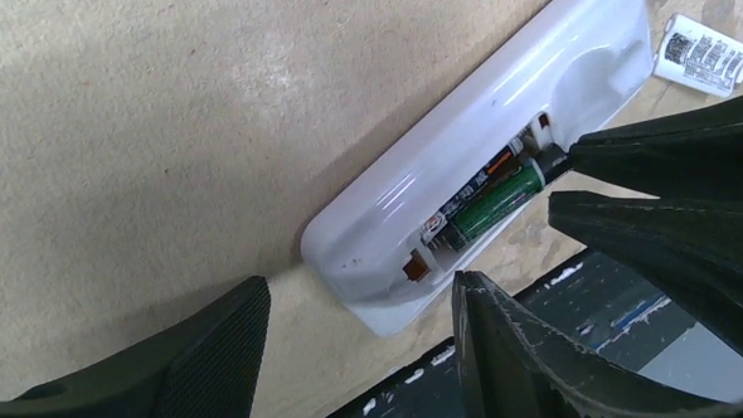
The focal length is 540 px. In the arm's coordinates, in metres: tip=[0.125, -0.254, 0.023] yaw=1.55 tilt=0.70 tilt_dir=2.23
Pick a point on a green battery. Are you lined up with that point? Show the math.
Green battery: pixel (508, 195)
Where the gripper would land if lowered straight down: (367, 279)
Offset right in the picture ≈ 0.044 m
Offset up in the picture ≈ 0.018 m
Picture right, in the arm's axes = (cos(yaw), sin(yaw)) = (cos(1.55), sin(1.55)) = (0.021, 1.000)
Picture up, in the arm's axes = (-sin(yaw), cos(yaw)) = (-1.000, 0.021)
Move = offset right × picture right + offset up × picture up = 0.044 × (0.021, 1.000) + 0.018 × (-1.000, 0.021) = (-0.017, 0.044) m
Goal = tip + move = (0.125, -0.254) + (-0.017, 0.044) = (0.108, -0.210) m
Distance to move = √((-0.017)² + 0.044²) = 0.047 m
Lined up (within 0.02 m)? 0.047 ≥ 0.02, so no
